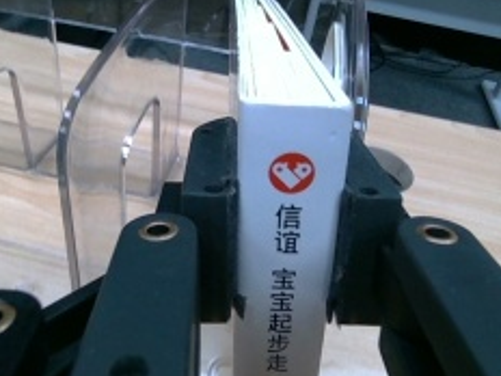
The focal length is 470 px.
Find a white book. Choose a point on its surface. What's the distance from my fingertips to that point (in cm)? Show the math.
Where the fingertips would meet: pixel (269, 171), depth: about 11.2 cm
White book: pixel (294, 117), depth: about 7.1 cm
Ahead = object depth - fingertip depth = 7.1 - 11.2 = -4.1 cm
Right of the fingertips: about 0.1 cm
Down from the fingertips: about -1.1 cm
Total distance = sqrt(ahead^2 + right^2 + down^2) = sqrt((-4.1)^2 + 0.1^2 + (-1.1)^2) = 4.2 cm
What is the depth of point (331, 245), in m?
0.080
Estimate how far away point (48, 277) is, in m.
0.231
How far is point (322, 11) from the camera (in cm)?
21.3
